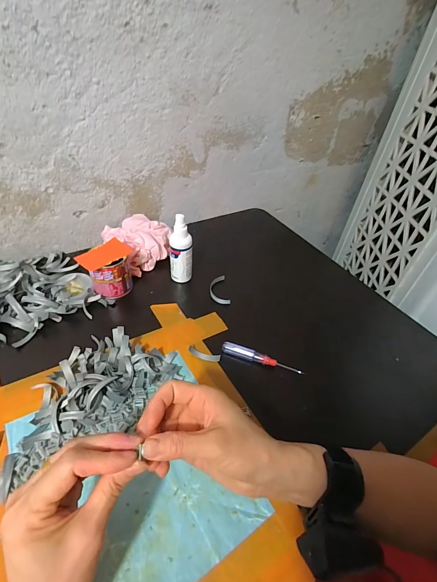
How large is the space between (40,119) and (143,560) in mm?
570

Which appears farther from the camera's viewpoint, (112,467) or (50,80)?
(50,80)

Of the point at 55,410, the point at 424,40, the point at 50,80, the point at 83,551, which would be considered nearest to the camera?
the point at 83,551

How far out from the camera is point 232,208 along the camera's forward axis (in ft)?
2.411

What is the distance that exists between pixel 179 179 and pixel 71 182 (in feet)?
0.695

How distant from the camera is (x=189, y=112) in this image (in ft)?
1.799

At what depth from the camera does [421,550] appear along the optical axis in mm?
268

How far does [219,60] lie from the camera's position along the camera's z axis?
520mm

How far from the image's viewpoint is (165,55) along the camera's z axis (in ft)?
1.553

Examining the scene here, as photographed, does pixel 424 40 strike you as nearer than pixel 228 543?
No

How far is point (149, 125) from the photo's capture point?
526 mm

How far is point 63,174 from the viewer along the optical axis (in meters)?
0.501

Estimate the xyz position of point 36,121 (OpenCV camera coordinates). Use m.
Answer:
(-0.273, -0.254, 0.440)

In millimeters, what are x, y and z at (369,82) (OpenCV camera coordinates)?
(366, -508, 712)

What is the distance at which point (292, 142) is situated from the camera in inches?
28.46

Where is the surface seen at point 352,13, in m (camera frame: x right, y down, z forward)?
(0.266, -0.552, 0.583)

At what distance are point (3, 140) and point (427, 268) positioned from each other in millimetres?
782

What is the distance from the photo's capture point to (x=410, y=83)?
26.65 inches

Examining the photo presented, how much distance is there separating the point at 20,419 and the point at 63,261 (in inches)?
12.00

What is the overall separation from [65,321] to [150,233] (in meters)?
0.217

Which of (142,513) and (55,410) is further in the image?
(55,410)

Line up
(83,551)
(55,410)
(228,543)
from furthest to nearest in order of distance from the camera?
1. (55,410)
2. (228,543)
3. (83,551)

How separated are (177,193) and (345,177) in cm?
57.8
